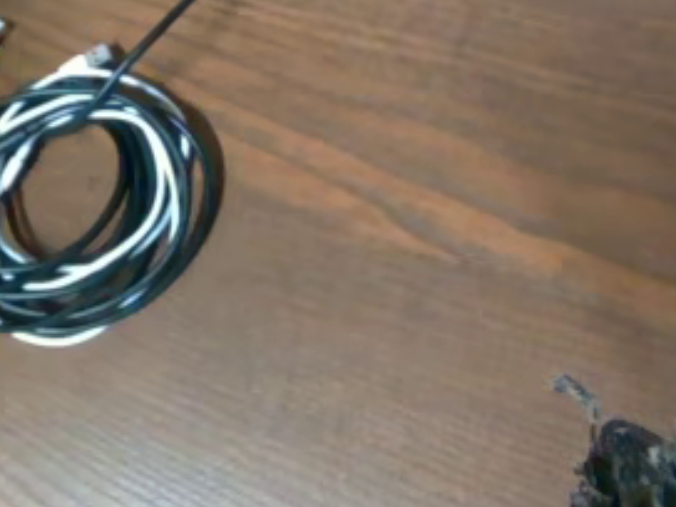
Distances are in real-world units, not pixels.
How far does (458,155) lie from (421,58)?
1.84 inches

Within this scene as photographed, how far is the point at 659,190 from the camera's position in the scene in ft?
1.08

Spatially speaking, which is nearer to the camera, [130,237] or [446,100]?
[130,237]

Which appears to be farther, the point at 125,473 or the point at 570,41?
the point at 570,41

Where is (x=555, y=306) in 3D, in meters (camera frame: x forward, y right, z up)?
(0.322, 0.077, -0.019)

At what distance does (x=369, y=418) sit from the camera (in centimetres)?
32.0

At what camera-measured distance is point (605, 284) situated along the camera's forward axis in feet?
1.06

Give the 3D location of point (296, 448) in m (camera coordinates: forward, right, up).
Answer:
(0.320, -0.017, -0.076)

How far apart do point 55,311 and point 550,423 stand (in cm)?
19.9

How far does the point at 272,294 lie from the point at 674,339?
0.14 metres

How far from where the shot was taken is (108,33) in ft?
1.25

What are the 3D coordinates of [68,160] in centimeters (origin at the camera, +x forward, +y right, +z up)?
(36.7, -12.7, 4.4)

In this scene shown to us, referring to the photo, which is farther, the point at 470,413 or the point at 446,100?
the point at 446,100

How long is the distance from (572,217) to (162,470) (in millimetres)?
187

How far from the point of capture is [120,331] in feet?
1.12

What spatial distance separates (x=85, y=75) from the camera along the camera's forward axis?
14.04 inches

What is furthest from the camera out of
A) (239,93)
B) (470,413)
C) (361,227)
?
(239,93)

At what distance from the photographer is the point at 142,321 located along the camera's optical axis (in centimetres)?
34.1

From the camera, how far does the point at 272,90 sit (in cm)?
36.1

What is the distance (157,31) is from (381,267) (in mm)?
153

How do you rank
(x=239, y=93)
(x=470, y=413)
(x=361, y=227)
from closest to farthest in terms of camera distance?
(x=470, y=413)
(x=361, y=227)
(x=239, y=93)

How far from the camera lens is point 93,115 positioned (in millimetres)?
350

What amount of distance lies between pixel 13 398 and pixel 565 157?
25.0 cm
